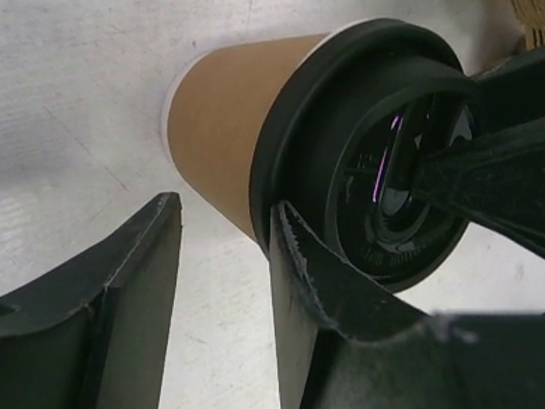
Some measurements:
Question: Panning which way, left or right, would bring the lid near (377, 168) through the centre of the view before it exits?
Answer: right

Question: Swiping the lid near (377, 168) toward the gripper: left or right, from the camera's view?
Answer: left

